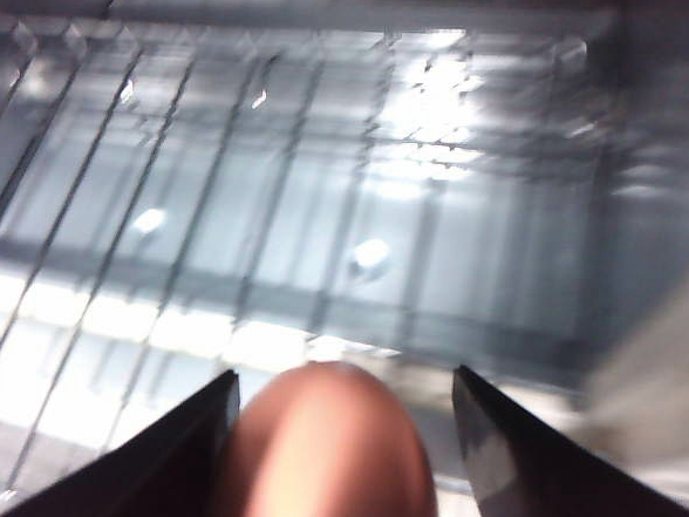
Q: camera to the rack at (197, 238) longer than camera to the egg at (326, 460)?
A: Yes.
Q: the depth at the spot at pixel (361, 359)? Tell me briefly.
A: Close to 20.7 cm.
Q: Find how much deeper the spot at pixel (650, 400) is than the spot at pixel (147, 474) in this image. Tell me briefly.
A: Roughly 8.7 cm farther from the camera.
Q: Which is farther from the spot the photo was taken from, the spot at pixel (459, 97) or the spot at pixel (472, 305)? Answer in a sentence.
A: The spot at pixel (459, 97) is the farther one.
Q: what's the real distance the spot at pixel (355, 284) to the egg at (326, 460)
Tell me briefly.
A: approx 13.4 cm
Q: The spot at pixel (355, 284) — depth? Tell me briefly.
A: About 22.1 cm.
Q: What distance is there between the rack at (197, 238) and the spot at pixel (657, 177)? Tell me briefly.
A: ~19.8 cm
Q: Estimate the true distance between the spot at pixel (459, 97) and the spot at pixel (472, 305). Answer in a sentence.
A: That's roughly 10.1 cm.
